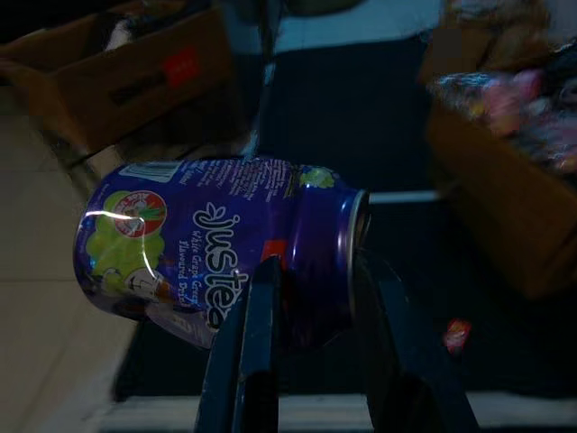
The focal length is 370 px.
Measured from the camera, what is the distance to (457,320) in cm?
82.3

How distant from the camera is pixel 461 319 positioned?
82.8 centimetres

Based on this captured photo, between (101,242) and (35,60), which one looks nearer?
(101,242)

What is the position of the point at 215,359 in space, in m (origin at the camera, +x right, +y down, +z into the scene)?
(-0.014, 0.028, 0.070)

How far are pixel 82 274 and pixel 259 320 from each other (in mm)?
74

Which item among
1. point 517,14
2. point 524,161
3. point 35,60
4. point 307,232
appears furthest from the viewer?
point 517,14

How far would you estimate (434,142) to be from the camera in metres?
0.985

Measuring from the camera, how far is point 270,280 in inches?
3.40

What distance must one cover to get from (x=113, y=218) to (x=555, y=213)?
2.553ft

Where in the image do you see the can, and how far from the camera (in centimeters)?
(217, 244), 11.0 centimeters

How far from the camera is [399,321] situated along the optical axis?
7.3cm

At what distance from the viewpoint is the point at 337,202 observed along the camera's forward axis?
4.37 inches

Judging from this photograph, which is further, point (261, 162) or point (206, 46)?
point (206, 46)

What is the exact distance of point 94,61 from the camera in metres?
0.765

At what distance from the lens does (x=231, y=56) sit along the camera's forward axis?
1.006 metres

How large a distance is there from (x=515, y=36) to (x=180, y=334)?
1337 millimetres

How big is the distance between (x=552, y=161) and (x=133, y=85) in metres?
0.879

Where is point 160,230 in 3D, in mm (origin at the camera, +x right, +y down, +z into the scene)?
(-40, 6, 115)
